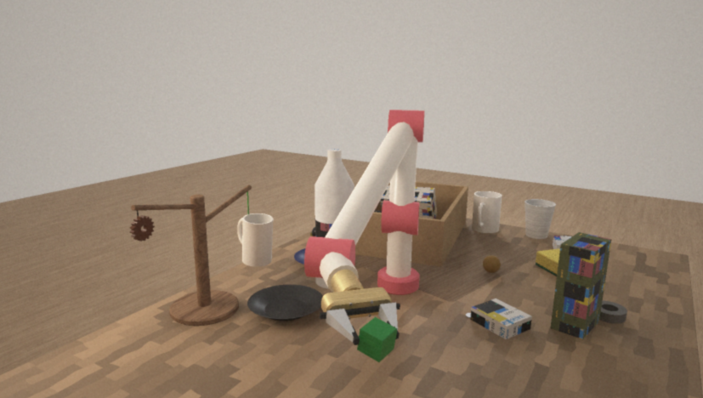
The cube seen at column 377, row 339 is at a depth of 690mm.
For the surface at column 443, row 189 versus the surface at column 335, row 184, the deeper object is the surface at column 443, row 189.
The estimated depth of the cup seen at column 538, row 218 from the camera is 1471mm.
